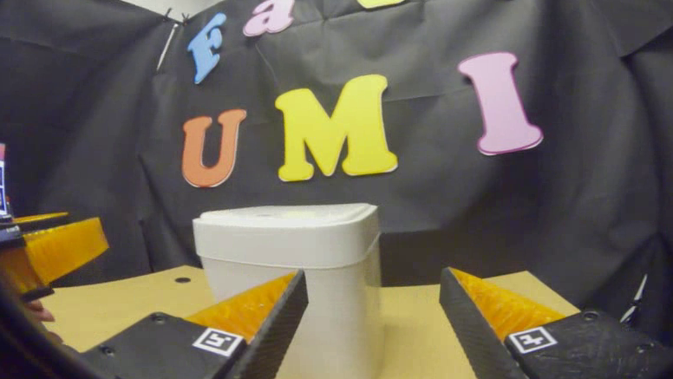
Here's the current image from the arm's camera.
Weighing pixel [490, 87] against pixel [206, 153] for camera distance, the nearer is pixel [490, 87].
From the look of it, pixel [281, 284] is 14.1 cm from the camera.
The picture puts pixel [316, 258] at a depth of 24.7 cm.
